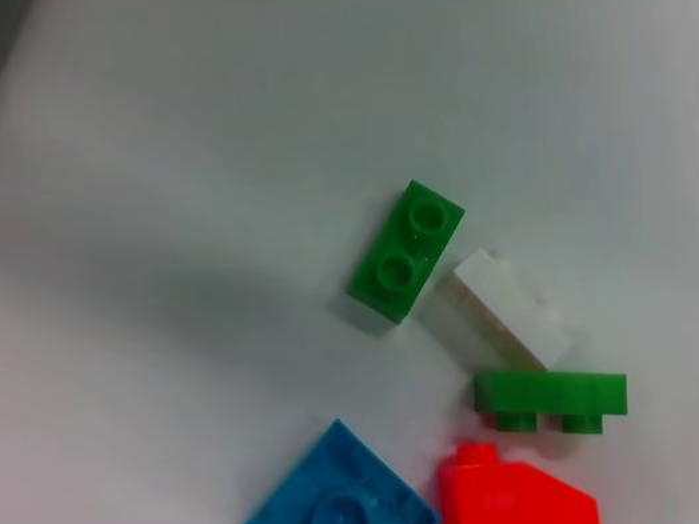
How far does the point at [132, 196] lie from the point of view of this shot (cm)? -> 19.5 centimetres.
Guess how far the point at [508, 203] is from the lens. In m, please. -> 0.207 metres.
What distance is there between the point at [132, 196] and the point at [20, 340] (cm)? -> 4.2 centimetres.
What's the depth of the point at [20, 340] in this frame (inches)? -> 7.3 inches.
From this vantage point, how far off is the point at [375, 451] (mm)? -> 192 millimetres.
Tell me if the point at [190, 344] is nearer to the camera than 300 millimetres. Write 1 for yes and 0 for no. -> 1
